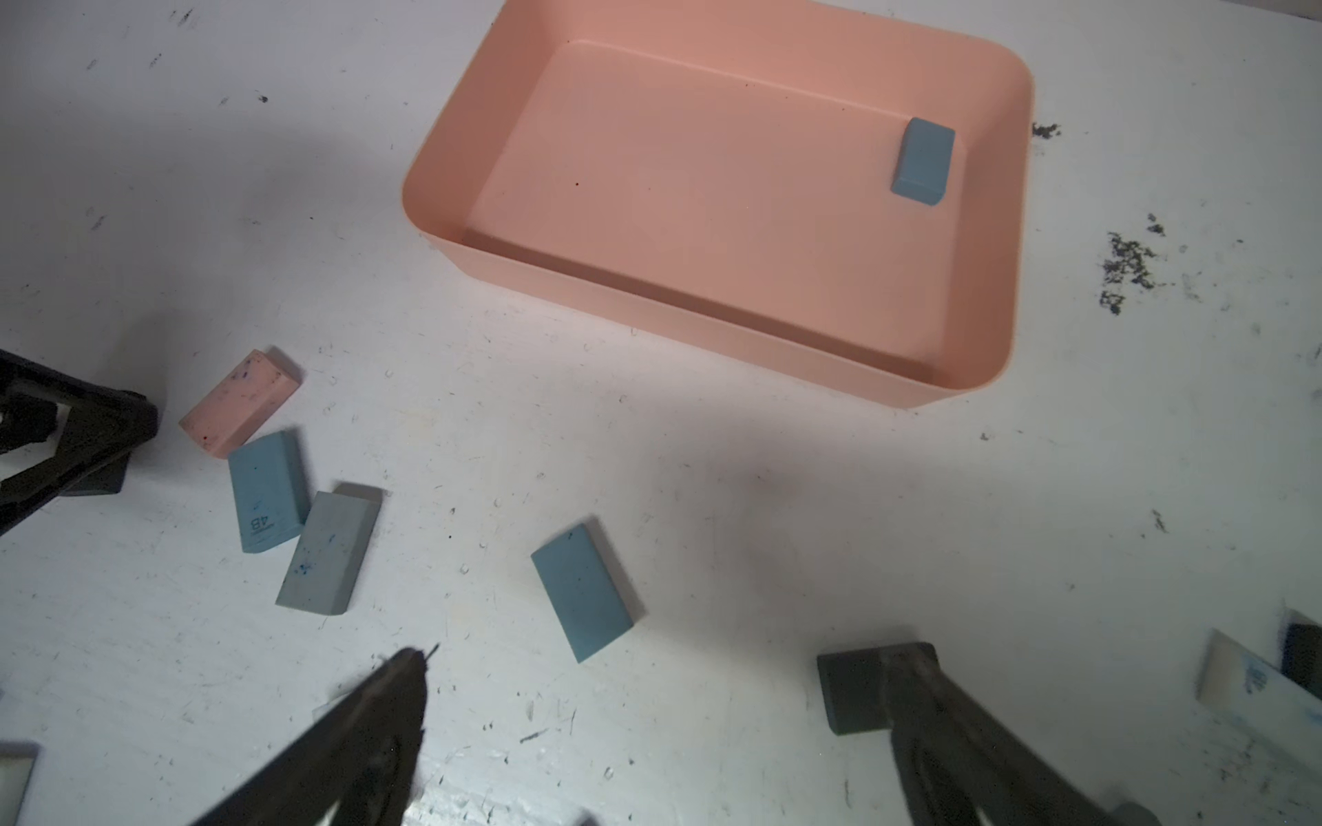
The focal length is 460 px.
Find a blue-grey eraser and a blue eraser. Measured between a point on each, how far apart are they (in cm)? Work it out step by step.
Blue-grey eraser: at (268, 483), depth ≈ 20.2 cm
Blue eraser: at (929, 139), depth ≈ 25.4 cm
Offset in the image plane ≈ 36.0 cm
Depth offset = 25.4 - 20.2 = 5.2 cm
Straight-line distance = sqrt(offset in the image plane^2 + depth offset^2) = sqrt(36.0^2 + 5.2^2) = 36.4 cm
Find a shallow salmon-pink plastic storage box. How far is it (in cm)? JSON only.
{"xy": [654, 170], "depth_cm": 26.0}
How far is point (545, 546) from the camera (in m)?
0.194
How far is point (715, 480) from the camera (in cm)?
21.1
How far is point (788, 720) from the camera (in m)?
0.182
